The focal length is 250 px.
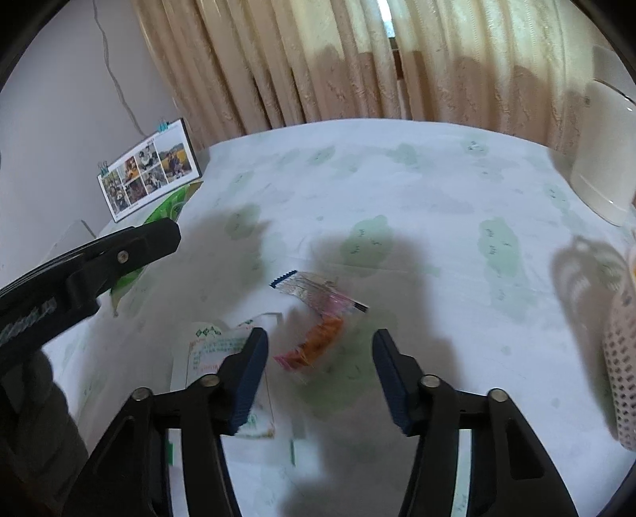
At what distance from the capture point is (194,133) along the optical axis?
1012 millimetres

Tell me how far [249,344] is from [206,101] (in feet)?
3.926

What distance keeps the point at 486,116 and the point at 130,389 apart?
3.391 ft

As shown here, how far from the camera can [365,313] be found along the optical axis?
16.5 centimetres

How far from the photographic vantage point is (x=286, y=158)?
0.378 metres

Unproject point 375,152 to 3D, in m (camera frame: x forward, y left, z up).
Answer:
(0.322, -0.082, 0.170)

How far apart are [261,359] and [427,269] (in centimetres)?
13.8

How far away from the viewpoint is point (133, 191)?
17.15 inches

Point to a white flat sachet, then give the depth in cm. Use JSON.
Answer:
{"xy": [215, 350], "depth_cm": 14.7}

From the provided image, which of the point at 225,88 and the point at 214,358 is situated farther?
the point at 225,88

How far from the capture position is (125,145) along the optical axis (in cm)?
75.6

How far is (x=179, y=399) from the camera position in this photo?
0.066m

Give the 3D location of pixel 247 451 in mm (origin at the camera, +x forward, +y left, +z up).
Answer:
(109, 42, -105)

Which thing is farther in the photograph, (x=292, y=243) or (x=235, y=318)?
(x=292, y=243)

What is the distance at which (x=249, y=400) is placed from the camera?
0.080 meters

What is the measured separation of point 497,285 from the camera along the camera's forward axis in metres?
0.149

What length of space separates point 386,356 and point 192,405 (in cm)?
7.3

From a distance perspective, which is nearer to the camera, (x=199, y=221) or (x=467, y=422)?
(x=467, y=422)
